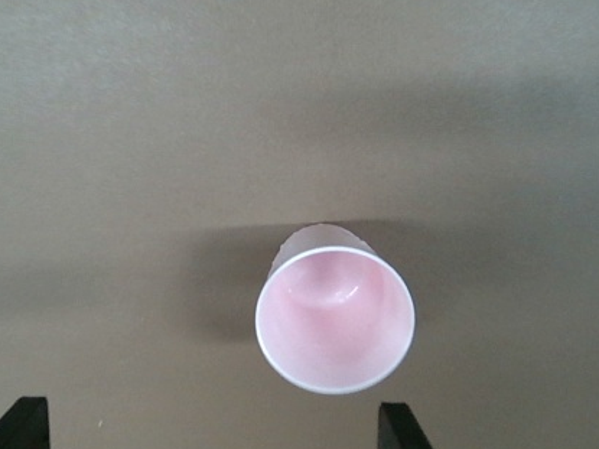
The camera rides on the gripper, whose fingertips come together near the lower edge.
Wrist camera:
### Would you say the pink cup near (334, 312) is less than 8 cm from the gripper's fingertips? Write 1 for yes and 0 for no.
0

